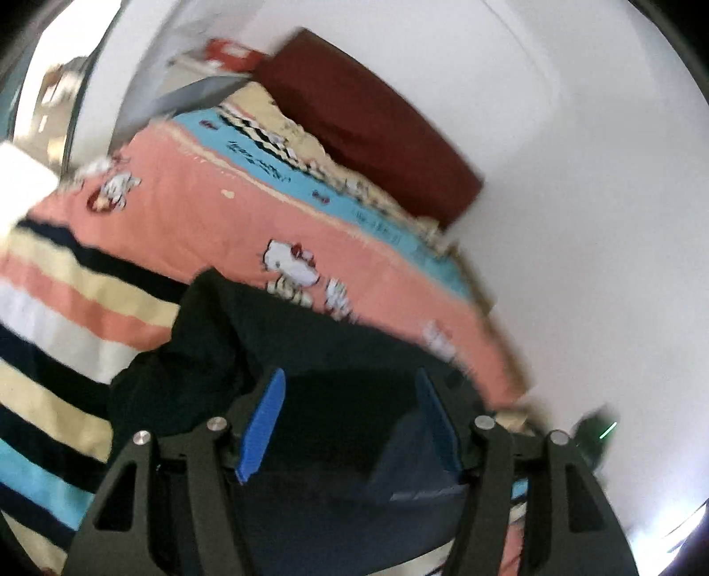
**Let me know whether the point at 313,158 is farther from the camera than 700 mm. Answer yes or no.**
Yes.

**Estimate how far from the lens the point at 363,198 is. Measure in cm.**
121.0 cm.

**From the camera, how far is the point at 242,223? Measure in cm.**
54.4 cm.

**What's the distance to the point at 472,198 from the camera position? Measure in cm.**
159.1 cm.

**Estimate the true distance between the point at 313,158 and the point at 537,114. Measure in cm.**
158.9 cm.

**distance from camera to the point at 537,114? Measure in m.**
1.215 m.

